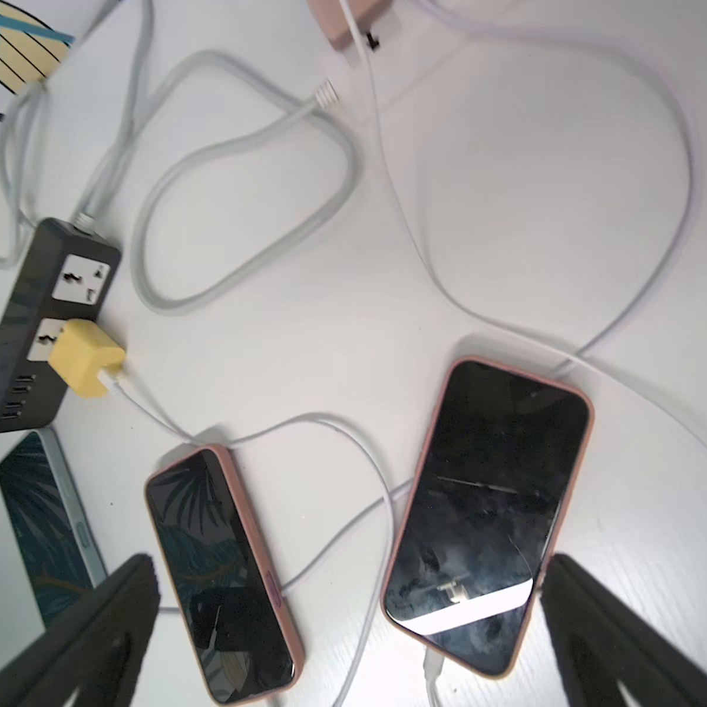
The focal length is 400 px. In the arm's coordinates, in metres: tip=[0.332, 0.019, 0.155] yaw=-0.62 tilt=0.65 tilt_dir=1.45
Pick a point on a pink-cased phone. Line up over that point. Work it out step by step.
Pink-cased phone: at (217, 450)
Spot straight below the gripper: (432, 470)
Gap right in the picture ~ -0.143 m
Gap up in the picture ~ 0.002 m
Picture right, in the arm's axes = (cos(yaw), sin(yaw)) = (cos(-0.62), sin(-0.62)) = (0.814, -0.581)
Picture up, in the arm's axes = (-sin(yaw), cos(yaw)) = (0.581, 0.814)
Move = gap right * picture right + gap up * picture up = -0.143 * (0.814, -0.581) + 0.002 * (0.581, 0.814) = (-0.115, 0.085) m
Target = tip + move = (0.332, 0.019) + (-0.115, 0.085) = (0.217, 0.104) m
Distance to move = sqrt((-0.115)**2 + 0.085**2) = 0.143 m
Lined up before moving (within 0.02 m)? 0.143 >= 0.02, so no
